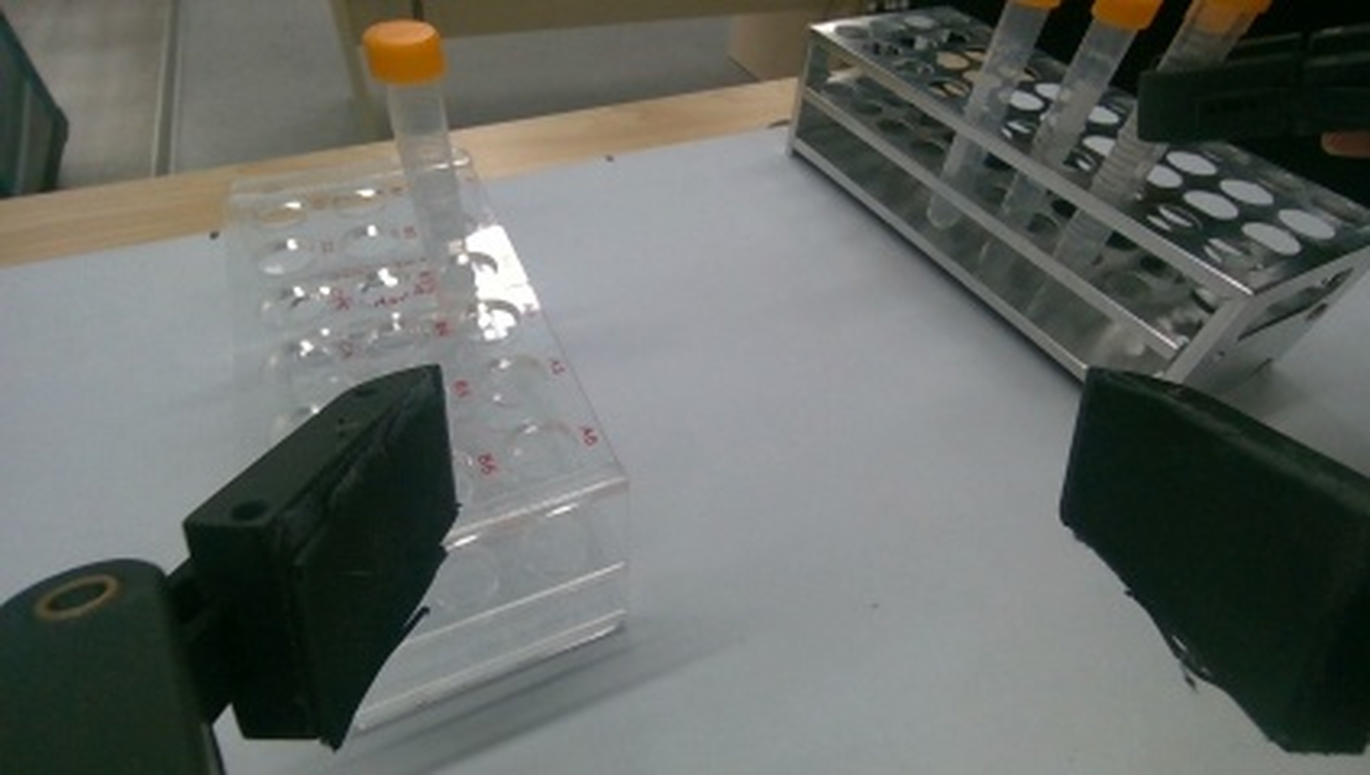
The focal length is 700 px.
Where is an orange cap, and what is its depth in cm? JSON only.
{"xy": [402, 43], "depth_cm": 19.3}
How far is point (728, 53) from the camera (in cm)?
231.9
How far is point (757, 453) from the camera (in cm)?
25.6
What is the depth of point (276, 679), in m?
0.07
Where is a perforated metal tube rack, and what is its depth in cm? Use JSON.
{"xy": [1235, 253], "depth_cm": 23.7}
